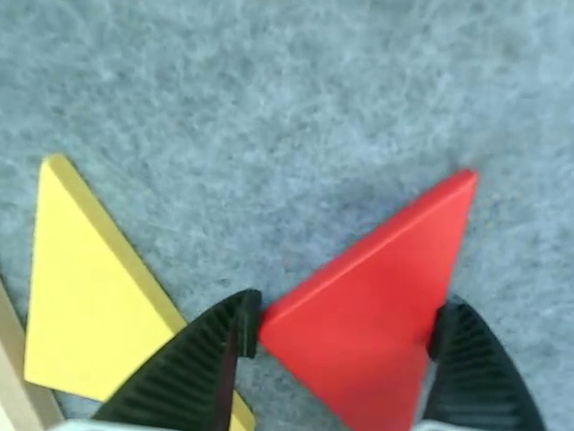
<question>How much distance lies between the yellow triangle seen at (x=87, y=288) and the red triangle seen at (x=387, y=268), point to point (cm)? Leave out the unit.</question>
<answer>7.6</answer>
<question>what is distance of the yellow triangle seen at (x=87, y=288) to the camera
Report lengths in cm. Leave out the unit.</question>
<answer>11.2</answer>
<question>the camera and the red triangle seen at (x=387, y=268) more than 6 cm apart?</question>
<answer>yes</answer>
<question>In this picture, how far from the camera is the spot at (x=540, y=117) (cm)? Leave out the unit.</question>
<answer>9.6</answer>
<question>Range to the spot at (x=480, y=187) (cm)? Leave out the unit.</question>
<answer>10.3</answer>
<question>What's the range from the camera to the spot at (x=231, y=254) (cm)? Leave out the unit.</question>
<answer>11.4</answer>
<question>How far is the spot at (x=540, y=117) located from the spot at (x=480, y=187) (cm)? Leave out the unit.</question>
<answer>2.0</answer>
